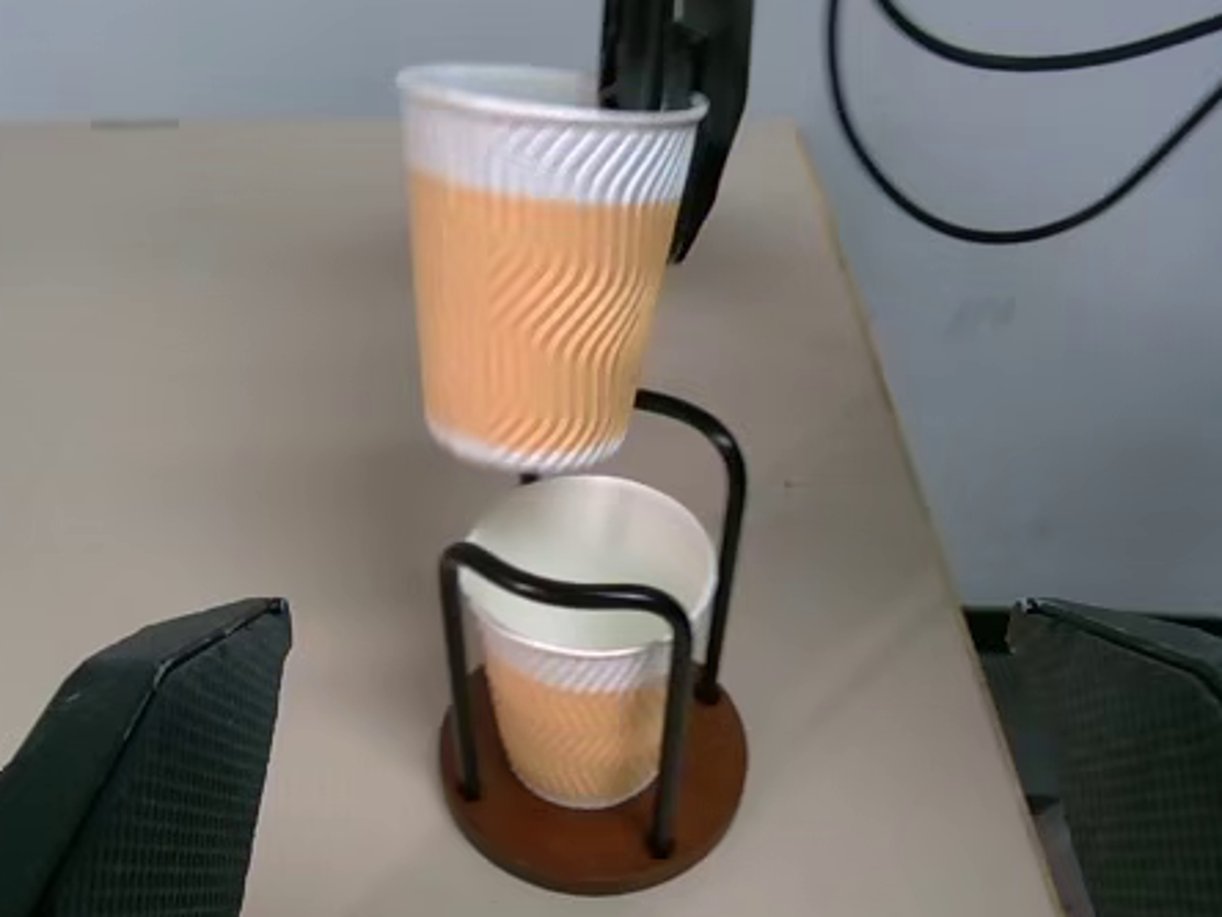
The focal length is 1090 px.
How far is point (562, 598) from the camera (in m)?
0.268
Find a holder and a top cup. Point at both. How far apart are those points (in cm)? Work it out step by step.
Holder: at (631, 846), depth ≈ 33.4 cm
Top cup: at (546, 194), depth ≈ 23.9 cm
Difference in the image plane ≈ 17.2 cm
Depth difference = 33.4 − 23.9 = 9.5 cm
Total distance = √(difference in the image plane² + depth difference²) = √(17.2² + 9.5²) = 19.6 cm
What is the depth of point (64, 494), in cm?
46.4
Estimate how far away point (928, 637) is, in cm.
39.9
